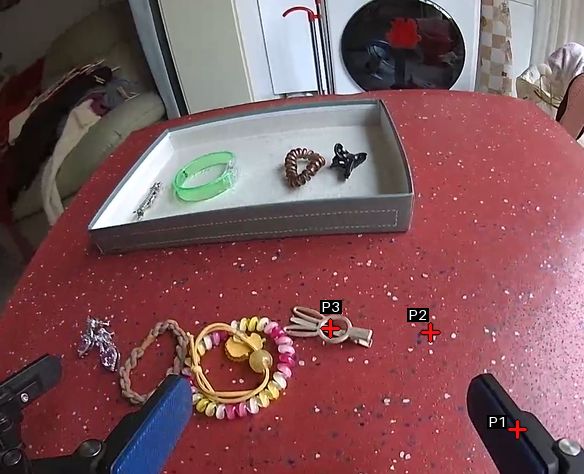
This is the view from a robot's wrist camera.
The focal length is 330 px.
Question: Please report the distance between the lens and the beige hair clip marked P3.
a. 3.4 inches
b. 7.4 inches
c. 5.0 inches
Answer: b

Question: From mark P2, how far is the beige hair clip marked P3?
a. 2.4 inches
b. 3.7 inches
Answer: a

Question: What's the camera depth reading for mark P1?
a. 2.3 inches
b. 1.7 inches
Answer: a

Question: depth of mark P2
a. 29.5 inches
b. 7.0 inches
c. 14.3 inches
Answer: b

